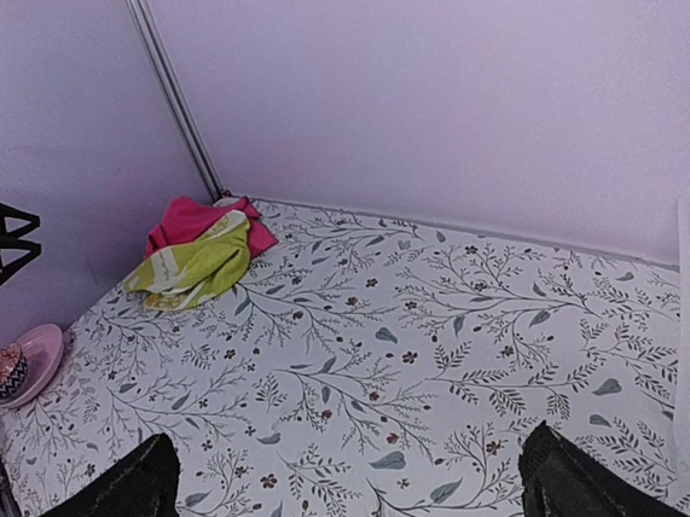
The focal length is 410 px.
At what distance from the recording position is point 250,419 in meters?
0.429

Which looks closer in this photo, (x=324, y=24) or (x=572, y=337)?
(x=572, y=337)

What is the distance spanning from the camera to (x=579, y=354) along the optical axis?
1.237 feet

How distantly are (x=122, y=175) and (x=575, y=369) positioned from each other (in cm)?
87.1

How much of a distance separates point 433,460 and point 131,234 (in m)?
0.770

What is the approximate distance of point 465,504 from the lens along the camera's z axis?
29.9cm

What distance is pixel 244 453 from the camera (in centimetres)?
39.4

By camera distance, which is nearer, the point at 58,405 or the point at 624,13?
the point at 624,13

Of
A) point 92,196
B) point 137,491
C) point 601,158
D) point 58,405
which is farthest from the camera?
point 92,196

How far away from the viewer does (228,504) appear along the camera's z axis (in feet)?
1.145

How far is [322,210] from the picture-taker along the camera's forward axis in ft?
2.453

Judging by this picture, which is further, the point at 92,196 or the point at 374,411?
the point at 92,196

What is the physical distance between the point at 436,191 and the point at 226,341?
0.374 meters

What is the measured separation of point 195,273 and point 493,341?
0.444m

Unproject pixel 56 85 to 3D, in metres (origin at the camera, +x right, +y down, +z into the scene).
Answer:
(-0.559, -0.331, 0.612)

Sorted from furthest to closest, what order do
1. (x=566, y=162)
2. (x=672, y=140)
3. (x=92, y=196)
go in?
1. (x=92, y=196)
2. (x=566, y=162)
3. (x=672, y=140)

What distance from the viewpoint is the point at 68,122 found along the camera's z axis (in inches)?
25.80

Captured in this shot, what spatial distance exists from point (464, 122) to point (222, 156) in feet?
1.865

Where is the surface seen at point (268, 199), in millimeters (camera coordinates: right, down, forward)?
(-162, -124, 862)

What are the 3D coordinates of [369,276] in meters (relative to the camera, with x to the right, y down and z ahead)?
(0.033, 0.024, 0.571)

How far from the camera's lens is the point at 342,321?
1.686ft

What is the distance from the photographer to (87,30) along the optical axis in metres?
0.628

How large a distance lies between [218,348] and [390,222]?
32.8 cm
